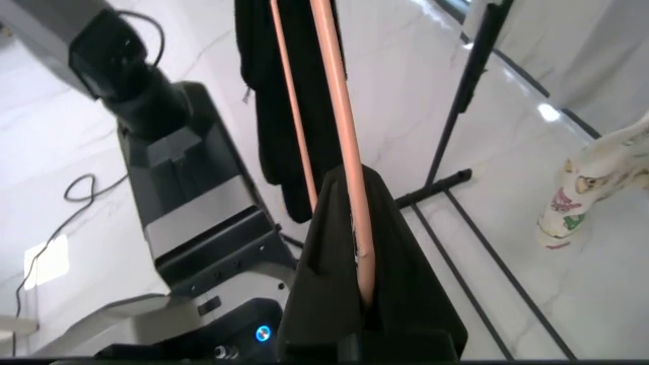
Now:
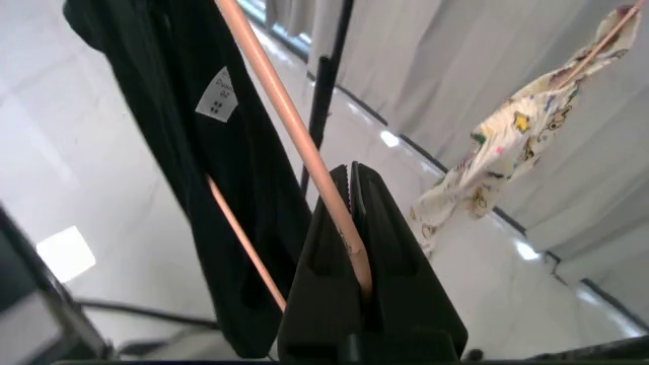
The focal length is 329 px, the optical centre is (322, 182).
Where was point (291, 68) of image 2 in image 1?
[444, 29]
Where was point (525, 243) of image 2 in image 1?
out of view
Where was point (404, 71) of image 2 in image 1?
[586, 31]
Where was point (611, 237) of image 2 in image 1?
out of view
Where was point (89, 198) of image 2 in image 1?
[251, 137]
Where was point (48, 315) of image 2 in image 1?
[245, 190]
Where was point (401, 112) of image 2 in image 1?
[571, 81]
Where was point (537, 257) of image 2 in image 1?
out of view
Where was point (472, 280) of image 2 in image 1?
[631, 289]
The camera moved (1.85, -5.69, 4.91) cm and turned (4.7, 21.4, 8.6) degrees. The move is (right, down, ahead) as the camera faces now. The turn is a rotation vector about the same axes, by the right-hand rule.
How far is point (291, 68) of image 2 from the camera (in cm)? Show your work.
Same point in image 1: (444, 29)
Lens distortion: small
Corrected for the turn = (444, 29) rotated by (-4.7, -21.4, -8.6) degrees = (295, 61)
Parallax in y = 61 − 68 = -7 px, too small to triangulate
Depth by eye ≈ 184.5 cm
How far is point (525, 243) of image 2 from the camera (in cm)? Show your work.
Same point in image 1: out of view, so can't triangulate
Depth by eye ≈ 140.2 cm
